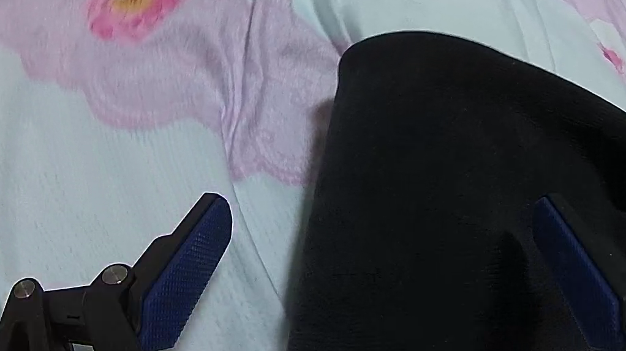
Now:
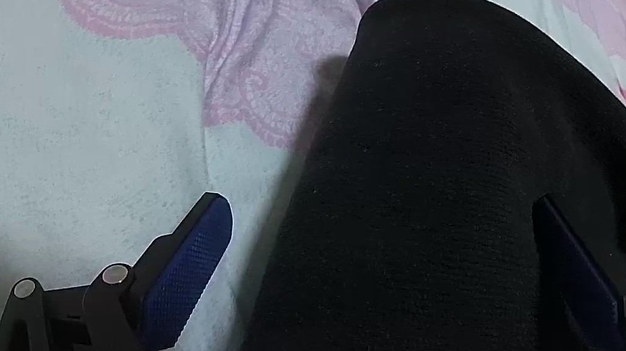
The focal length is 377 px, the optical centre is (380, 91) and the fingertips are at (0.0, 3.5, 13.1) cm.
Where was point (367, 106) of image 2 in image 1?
[349, 144]
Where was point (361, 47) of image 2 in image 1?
[341, 93]
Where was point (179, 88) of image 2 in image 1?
[205, 158]
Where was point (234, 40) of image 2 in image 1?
[239, 109]
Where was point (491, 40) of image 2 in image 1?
[450, 71]
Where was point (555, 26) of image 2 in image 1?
[524, 17]
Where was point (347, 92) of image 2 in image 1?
[336, 133]
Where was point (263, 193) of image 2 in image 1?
[292, 222]
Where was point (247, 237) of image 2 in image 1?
[286, 257]
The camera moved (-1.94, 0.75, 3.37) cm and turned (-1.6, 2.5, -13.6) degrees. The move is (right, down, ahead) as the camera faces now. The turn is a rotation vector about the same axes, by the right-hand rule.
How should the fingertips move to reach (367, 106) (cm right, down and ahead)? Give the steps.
In image 1: (349, 144)
Lens distortion: small
With the camera's turn undone = (349, 144) rotated by (1.6, -2.5, 13.6) degrees = (322, 123)
Disparity in x = 322 - 367 = -45 px
Pixels from centre = 322 - 380 = -58 px
Depth = (focal length * move right - pixels from centre * move ahead) / disparity = (377 * (-1.94) - (-58) * 3.37) / (-45) = (-731.38 - (-195.46)) / (-45) = -535.92 / (-45) = 11.9 cm
Right of the camera = (x - centre x) * depth / focal length = (367 - 380) * 11.9 / 377 = -0.4 cm
Down from the camera = (y - centre y) * depth / focal length = (106 - 91) * 11.9 / 377 = 0.5 cm
From the fingertips = (right, down, depth) - fingertips = (-0.4, 0.5, 11.9) - (0.0, 3.5, 13.1) = (-0.4, -3.0, -1.2) cm
If I closed now, would that point be between the fingertips? no
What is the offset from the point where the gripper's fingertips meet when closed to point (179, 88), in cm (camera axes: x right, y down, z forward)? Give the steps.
In image 1: (205, 158)
Lens distortion: too large to triangulate
Depth ~ 11.6 cm
Right of the camera ~ -6.9 cm
Down from the camera ~ -0.1 cm
From the fingertips = (right, down, depth) - fingertips = (-6.9, -0.1, 11.6) - (0.0, 3.5, 13.1) = (-6.9, -3.6, -1.5) cm
If I closed now, would that point be between the fingertips? no
